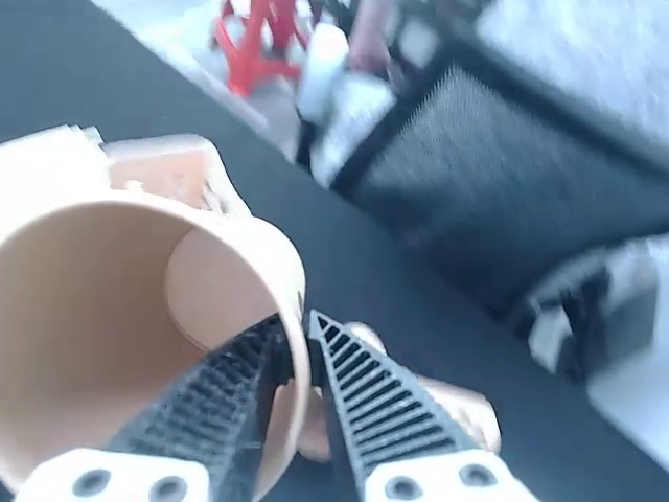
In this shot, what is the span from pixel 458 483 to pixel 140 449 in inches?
2.17

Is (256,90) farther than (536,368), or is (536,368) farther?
(256,90)

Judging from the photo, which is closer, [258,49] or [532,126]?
[532,126]

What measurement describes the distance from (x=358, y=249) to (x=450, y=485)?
43.8cm

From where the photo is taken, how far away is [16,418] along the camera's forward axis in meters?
0.13

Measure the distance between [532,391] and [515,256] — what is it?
26.8cm

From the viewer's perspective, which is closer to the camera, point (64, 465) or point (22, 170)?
point (64, 465)

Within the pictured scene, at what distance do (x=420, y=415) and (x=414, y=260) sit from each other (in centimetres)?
44.1

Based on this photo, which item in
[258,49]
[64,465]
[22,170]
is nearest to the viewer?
[64,465]

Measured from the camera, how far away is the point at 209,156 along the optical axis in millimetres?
322

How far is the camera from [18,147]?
1.515 ft

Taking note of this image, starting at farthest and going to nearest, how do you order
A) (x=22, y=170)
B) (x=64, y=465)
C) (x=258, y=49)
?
(x=258, y=49) → (x=22, y=170) → (x=64, y=465)

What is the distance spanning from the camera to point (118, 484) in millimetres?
73

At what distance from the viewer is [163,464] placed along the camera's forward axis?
0.251 feet

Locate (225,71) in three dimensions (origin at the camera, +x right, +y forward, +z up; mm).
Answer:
(-375, 1730, 627)

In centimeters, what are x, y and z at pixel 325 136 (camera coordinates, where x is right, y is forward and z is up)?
(-0.5, 75.0, 17.0)

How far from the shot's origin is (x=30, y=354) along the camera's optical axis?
131 millimetres

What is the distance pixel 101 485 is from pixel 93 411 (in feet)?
0.25

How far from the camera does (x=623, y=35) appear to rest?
0.54 m

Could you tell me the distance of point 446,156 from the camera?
583 millimetres

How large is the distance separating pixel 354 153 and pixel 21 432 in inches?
21.70

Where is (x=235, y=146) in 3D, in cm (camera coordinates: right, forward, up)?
(-10.7, 54.7, 11.2)

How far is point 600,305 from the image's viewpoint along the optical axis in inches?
48.45
